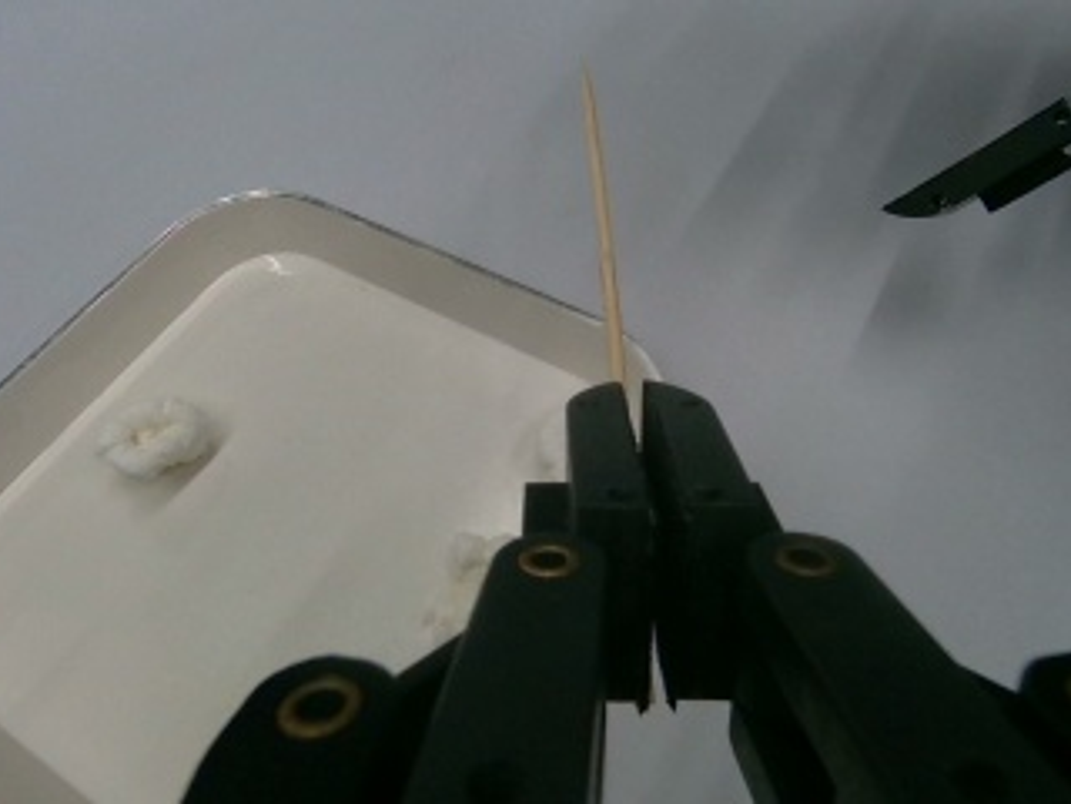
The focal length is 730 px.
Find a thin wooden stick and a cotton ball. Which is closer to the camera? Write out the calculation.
Thin wooden stick: pixel (594, 115), depth ≈ 24.0 cm
Cotton ball: pixel (155, 437), depth ≈ 17.6 cm
Depths: 17.6 < 24.0
Closer to the camera: cotton ball
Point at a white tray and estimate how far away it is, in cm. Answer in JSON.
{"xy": [78, 601], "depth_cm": 16.7}
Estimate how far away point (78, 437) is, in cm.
18.9
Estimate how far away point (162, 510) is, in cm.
17.7
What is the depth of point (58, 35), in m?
0.28
